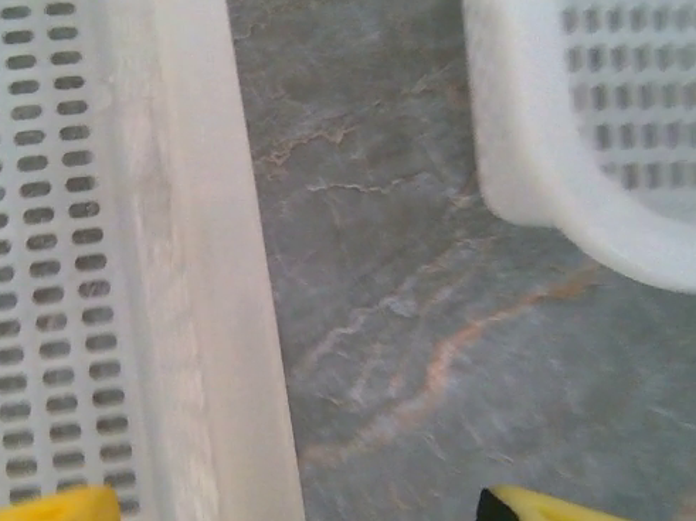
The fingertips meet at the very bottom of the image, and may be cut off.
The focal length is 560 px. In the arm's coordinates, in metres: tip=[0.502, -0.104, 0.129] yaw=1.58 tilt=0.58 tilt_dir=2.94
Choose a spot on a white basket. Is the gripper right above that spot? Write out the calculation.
White basket: pixel (607, 81)
Going straight down, the gripper lands at: (288, 512)
Offset right in the picture ≈ 0.136 m
Offset up in the picture ≈ 0.134 m
Picture right, in the arm's axes = (cos(yaw), sin(yaw)) = (cos(1.58), sin(1.58)) = (-0.009, 1.000)
Picture up, in the arm's axes = (-sin(yaw), cos(yaw)) = (-1.000, -0.009)
Move = offset right · picture right + offset up · picture up = 0.136 · (-0.009, 1.000) + 0.134 · (-1.000, -0.009) = (-0.135, 0.135) m
New position = tip + move = (0.502, -0.104) + (-0.135, 0.135) = (0.367, 0.031) m
Length of the move = √((-0.135)² + 0.135²) = 0.191 m
Lined up (within 0.02 m)? 0.191 ≥ 0.02, so no
